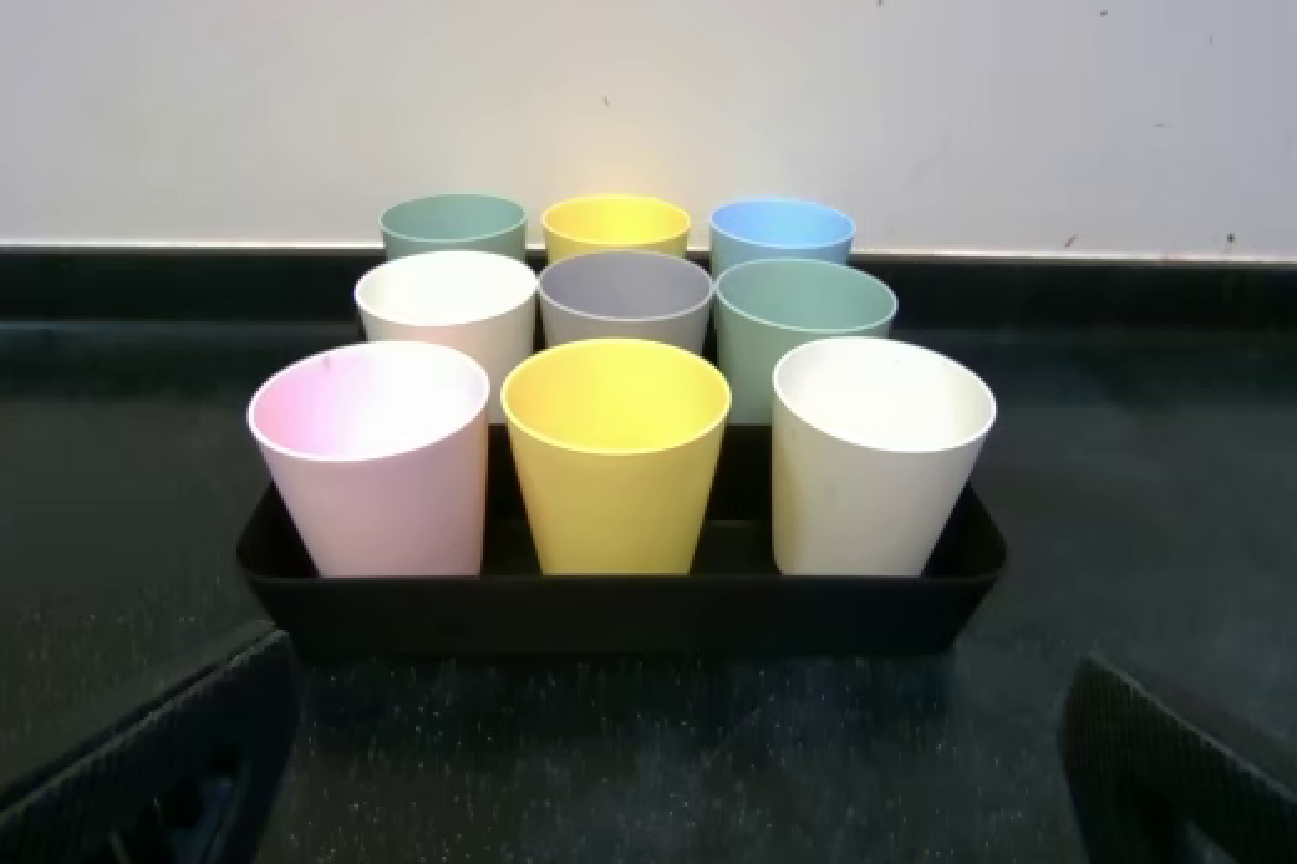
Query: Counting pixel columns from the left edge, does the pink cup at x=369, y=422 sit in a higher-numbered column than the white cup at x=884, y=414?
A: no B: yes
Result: A
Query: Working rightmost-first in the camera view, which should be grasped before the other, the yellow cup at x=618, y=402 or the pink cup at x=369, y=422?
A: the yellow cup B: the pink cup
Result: A
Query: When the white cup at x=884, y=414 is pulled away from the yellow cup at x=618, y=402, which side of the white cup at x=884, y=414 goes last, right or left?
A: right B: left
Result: B
